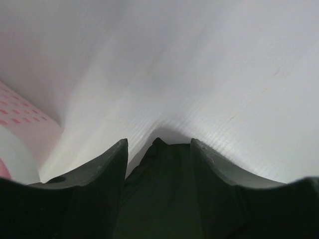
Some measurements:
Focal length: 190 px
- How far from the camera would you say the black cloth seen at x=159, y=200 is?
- 8.2 in.
